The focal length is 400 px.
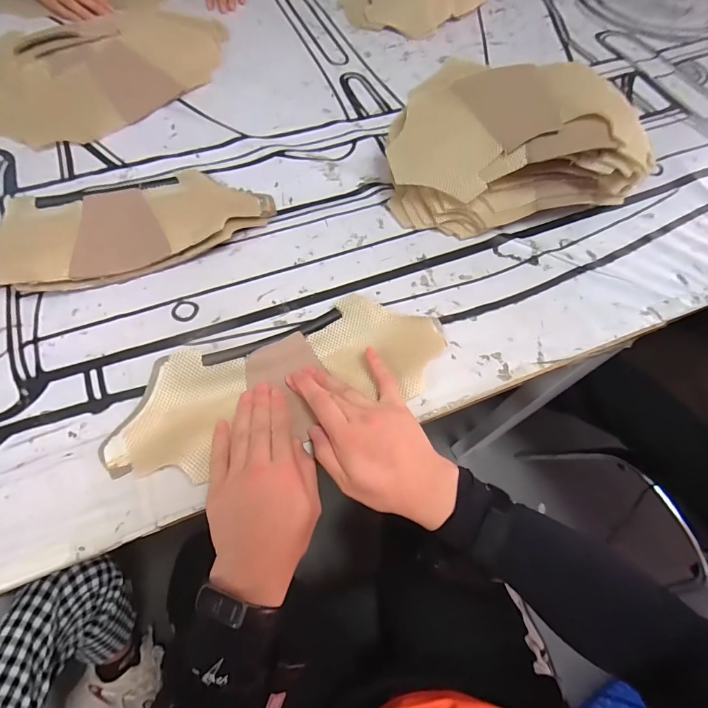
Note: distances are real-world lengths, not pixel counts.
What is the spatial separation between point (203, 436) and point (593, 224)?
57.0 centimetres

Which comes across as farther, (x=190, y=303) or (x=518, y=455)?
(x=518, y=455)

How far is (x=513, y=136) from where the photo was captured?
454 millimetres

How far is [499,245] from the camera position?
53.2 centimetres

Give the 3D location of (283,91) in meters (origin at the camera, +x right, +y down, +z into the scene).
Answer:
(-0.115, -0.430, 0.651)

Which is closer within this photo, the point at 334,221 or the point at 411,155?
the point at 411,155

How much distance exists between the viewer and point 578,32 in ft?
2.450

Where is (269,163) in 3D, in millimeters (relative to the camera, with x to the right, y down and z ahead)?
(-122, -277, 576)

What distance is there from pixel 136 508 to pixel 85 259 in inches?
11.29

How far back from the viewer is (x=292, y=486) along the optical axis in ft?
1.142

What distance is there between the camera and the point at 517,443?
1.100 meters

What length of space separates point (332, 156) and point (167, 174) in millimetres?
232

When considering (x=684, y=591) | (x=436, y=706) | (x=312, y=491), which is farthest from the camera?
(x=684, y=591)

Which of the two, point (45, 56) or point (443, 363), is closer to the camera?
point (443, 363)

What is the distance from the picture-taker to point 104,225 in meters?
0.474

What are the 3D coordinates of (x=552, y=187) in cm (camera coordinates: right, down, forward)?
(24.8, -20.8, 49.7)

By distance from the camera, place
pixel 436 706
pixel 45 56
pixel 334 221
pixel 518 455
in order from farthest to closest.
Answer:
pixel 518 455 → pixel 45 56 → pixel 334 221 → pixel 436 706

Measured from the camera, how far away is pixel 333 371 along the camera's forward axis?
1.438 feet

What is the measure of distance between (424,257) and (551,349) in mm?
194

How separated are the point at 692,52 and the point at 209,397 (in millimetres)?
985

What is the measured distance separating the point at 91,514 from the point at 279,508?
0.583ft

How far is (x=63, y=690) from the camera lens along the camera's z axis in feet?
2.656

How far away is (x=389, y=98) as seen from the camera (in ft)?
2.146
